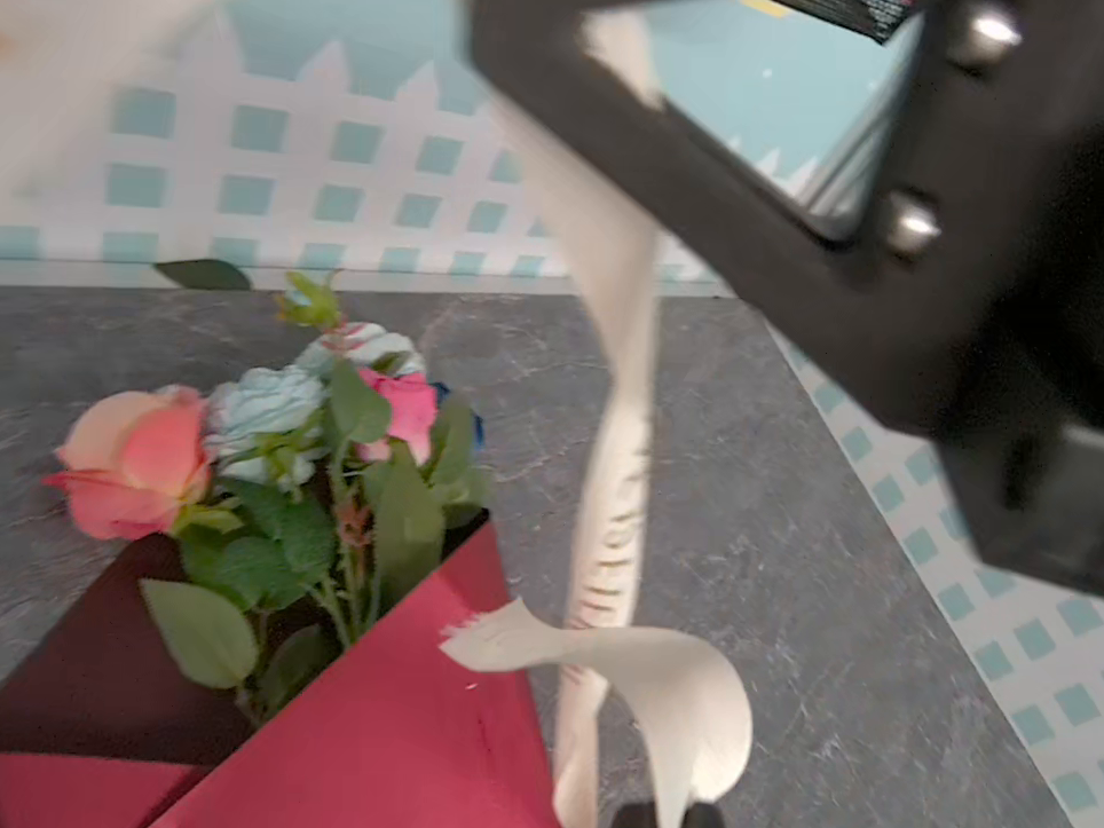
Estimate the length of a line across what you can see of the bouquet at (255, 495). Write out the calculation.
Real size: about 18.9 cm
Edges: (143, 597), (416, 350)
Size in the image = sqrt((416 - 143)^2 + (597 - 350)^2) = 368 px
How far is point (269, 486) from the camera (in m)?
0.421
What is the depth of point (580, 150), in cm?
10.5
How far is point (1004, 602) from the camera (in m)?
0.733
